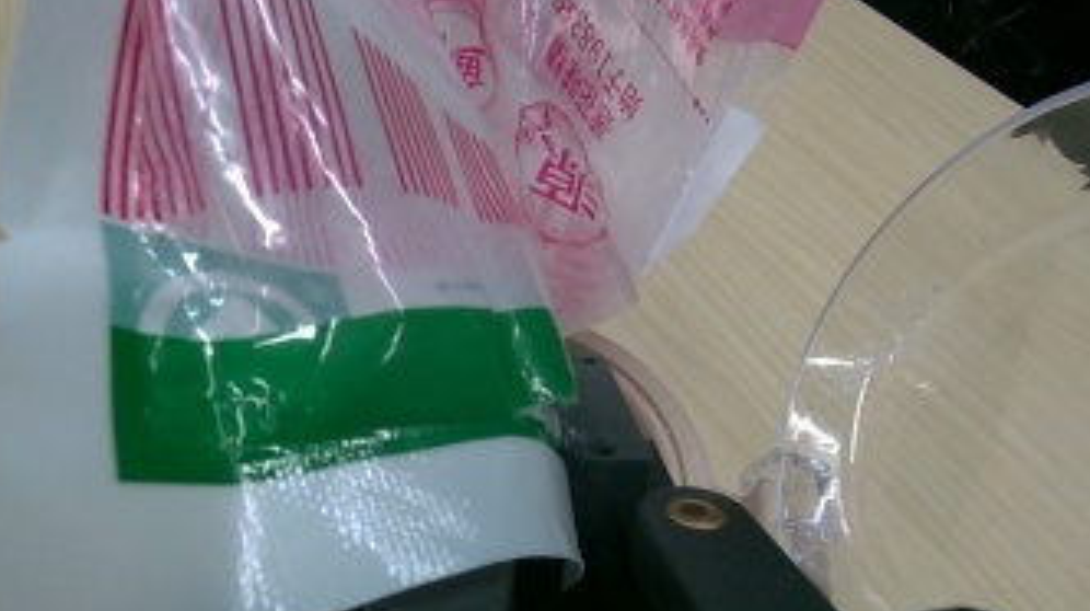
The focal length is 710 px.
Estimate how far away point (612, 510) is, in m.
0.081
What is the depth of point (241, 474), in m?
0.067
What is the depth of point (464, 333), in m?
0.079
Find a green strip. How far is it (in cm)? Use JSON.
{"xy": [339, 392], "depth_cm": 7.2}
